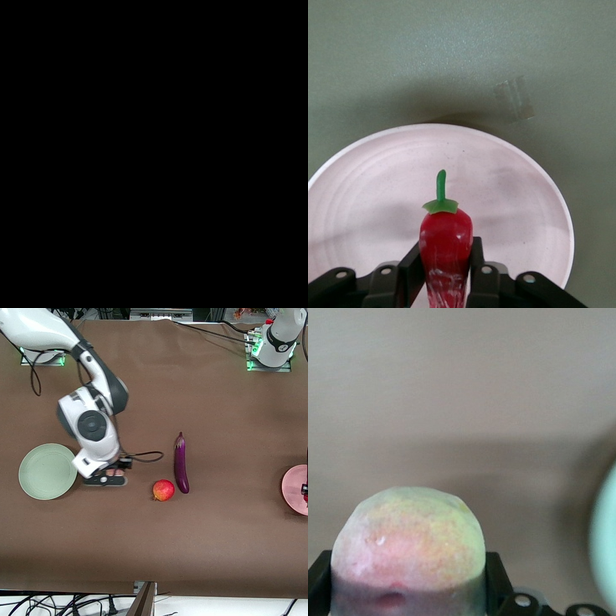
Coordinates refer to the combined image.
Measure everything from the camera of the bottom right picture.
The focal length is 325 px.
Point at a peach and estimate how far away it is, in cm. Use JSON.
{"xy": [407, 559], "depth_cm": 12.5}
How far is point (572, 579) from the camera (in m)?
0.302
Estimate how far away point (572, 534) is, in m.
0.296
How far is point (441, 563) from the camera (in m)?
0.126
